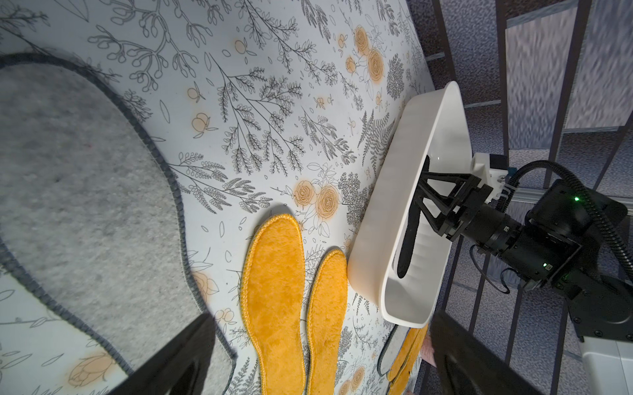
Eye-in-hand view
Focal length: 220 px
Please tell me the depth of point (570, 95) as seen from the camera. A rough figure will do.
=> 42 cm
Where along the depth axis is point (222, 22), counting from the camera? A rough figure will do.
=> 17 cm
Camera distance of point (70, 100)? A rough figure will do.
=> 12 cm
